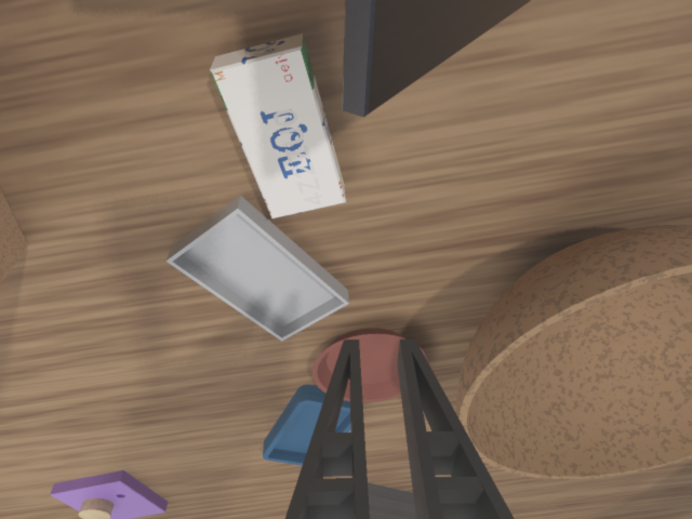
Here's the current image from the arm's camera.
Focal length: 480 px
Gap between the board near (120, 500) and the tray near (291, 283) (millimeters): 216 mm
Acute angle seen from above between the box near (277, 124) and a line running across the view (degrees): 77°
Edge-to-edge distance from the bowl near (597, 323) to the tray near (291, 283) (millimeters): 63 mm
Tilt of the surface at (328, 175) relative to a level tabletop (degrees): 0°
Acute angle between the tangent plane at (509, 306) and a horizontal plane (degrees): 66°
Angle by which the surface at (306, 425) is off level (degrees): 0°
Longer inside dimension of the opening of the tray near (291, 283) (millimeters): 74 mm
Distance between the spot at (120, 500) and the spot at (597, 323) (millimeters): 385 mm
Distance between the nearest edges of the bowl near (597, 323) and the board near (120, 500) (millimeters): 281 mm
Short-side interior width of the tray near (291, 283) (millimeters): 43 mm
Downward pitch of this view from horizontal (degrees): 48°
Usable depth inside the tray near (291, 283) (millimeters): 8 mm
